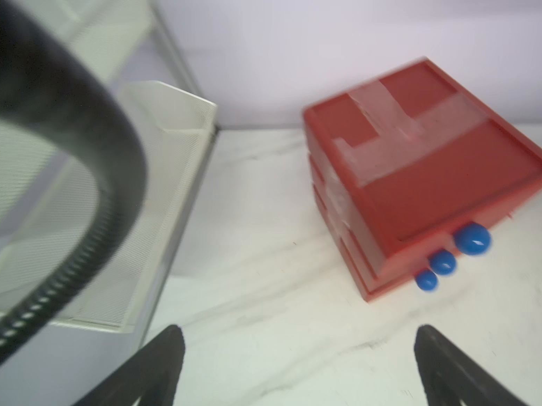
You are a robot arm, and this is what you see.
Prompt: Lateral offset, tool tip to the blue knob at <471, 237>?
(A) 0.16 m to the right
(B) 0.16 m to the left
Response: A

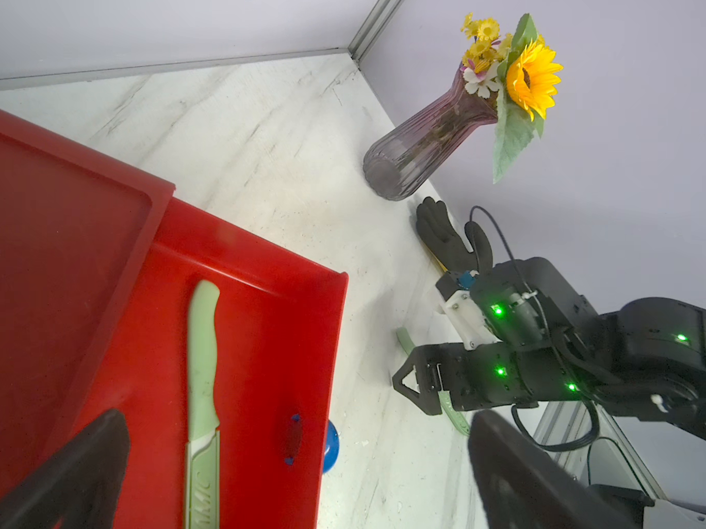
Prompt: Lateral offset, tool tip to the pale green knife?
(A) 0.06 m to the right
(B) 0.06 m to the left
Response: B

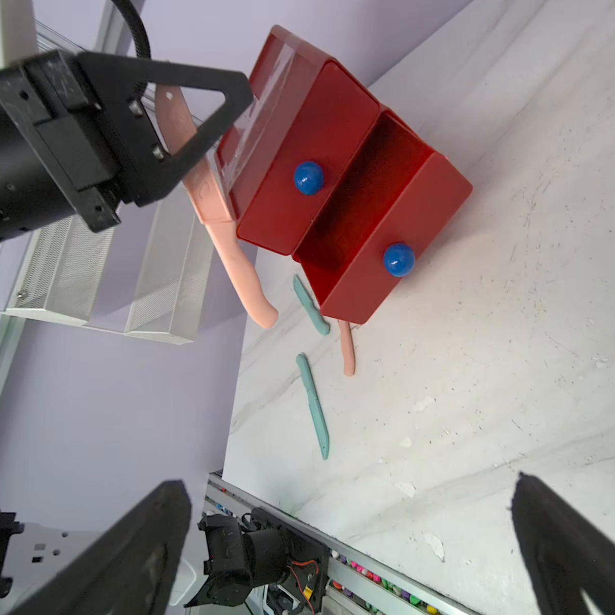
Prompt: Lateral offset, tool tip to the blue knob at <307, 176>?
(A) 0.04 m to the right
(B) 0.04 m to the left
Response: B

